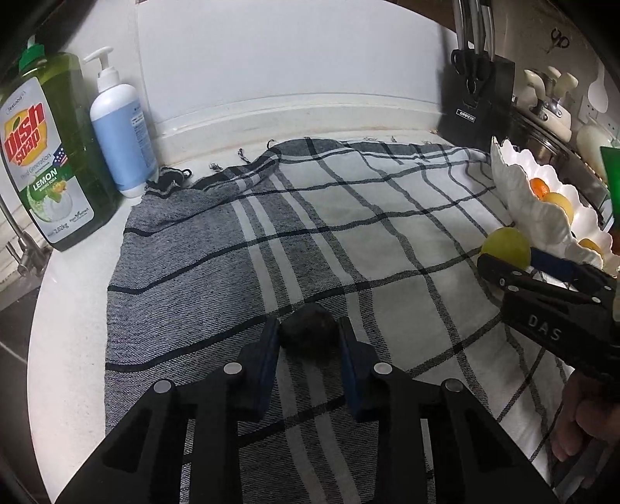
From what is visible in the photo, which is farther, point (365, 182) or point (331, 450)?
point (365, 182)

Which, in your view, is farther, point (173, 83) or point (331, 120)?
point (331, 120)

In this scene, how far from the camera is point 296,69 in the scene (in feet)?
0.815

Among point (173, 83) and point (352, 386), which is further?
point (173, 83)

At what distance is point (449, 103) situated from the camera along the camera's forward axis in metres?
0.340

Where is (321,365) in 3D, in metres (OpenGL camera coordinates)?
(0.007, -0.055, -0.120)

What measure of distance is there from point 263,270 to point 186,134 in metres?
0.230

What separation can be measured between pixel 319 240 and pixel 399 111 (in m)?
0.338

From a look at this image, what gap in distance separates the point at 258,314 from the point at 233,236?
7.1 cm

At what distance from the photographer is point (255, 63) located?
0.222 meters

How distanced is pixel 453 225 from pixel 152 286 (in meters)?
0.263

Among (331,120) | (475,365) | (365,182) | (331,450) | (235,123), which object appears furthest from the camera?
(331,120)

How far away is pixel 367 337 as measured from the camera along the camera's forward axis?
0.130 metres

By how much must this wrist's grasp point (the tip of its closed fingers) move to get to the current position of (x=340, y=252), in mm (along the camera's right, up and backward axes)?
(24, 42, -40)

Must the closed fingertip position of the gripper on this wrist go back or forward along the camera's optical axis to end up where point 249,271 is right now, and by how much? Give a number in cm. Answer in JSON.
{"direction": "forward", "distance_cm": 2.8}

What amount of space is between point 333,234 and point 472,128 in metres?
0.383

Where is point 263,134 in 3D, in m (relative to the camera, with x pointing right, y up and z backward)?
(-0.060, 0.178, -0.292)

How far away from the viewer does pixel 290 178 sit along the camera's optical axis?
9.16 inches

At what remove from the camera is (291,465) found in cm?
8.5

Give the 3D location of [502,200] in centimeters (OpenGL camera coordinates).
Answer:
(26.8, 8.6, -23.7)

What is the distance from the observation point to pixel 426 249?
17.6 cm

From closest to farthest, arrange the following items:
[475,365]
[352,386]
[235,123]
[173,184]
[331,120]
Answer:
[352,386] → [475,365] → [173,184] → [235,123] → [331,120]

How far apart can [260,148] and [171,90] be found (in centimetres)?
15.1

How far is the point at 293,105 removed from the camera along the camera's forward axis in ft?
0.937

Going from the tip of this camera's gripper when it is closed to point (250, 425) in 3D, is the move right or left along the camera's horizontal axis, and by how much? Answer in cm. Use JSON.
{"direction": "left", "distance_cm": 2.8}

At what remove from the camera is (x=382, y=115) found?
336mm

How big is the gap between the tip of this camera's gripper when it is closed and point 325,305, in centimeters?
1.9
